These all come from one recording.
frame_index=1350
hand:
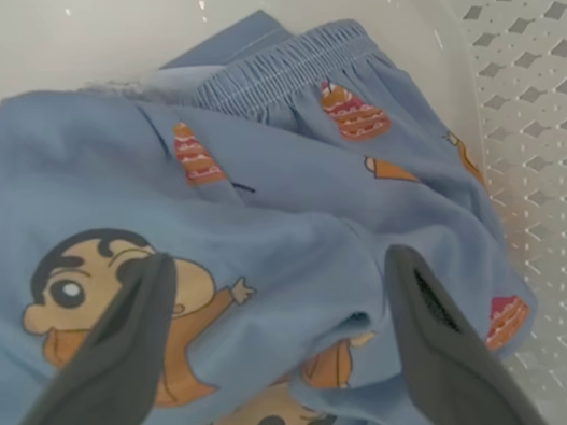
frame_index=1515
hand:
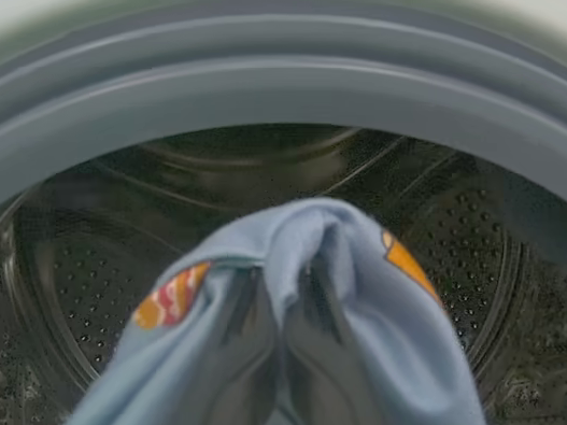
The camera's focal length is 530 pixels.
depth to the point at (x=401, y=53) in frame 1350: 18.2 cm.
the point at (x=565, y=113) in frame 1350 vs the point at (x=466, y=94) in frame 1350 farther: The point at (x=466, y=94) in frame 1350.
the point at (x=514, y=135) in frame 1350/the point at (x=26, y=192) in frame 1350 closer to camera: The point at (x=26, y=192) in frame 1350.
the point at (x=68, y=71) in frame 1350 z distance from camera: 16.3 cm.
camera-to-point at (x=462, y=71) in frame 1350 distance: 17.8 cm.
